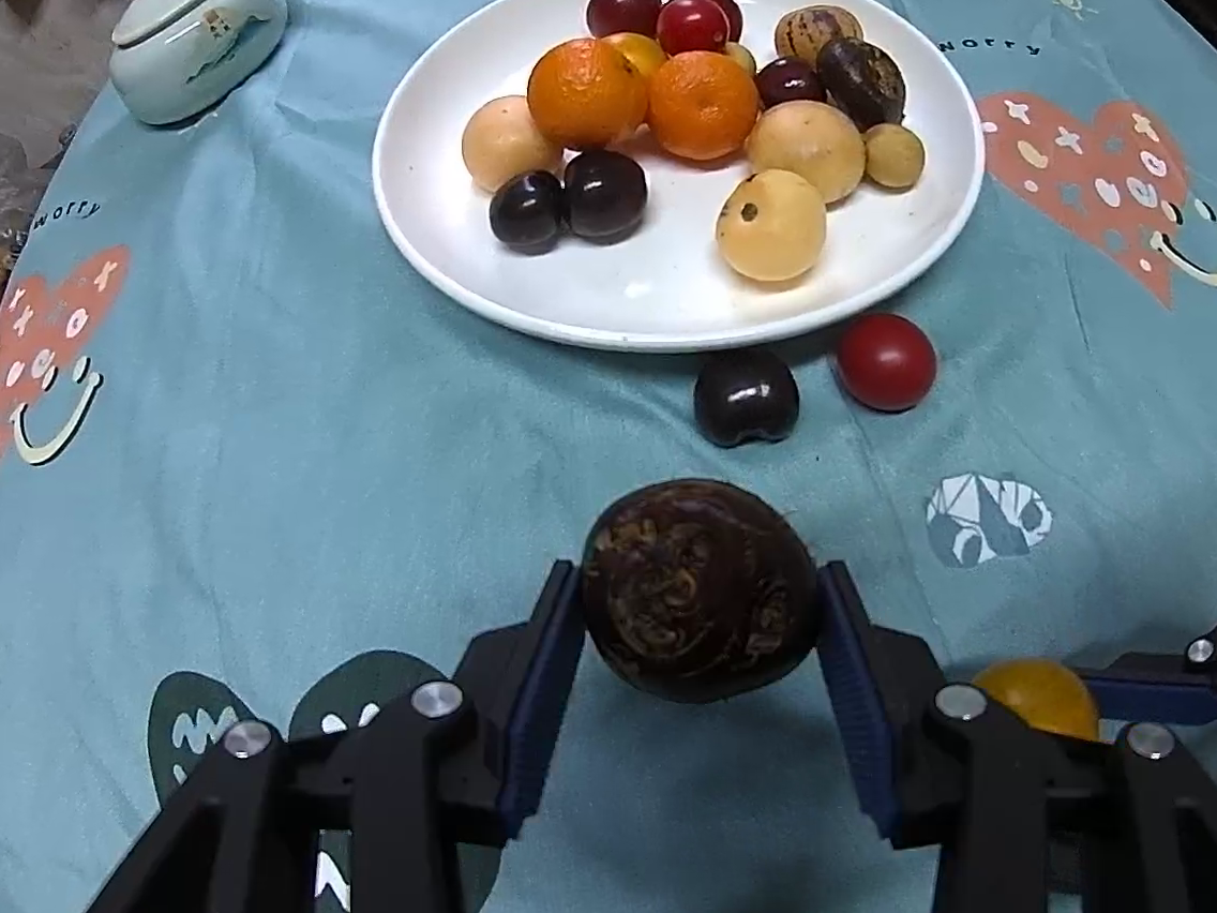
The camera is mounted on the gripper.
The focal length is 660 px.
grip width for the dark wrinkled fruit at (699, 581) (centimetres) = 4.0
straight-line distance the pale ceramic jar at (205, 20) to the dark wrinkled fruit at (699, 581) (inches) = 16.7
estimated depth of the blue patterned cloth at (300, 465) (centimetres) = 20.4
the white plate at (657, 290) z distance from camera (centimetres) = 23.0
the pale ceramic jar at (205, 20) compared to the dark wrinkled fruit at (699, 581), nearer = dark wrinkled fruit
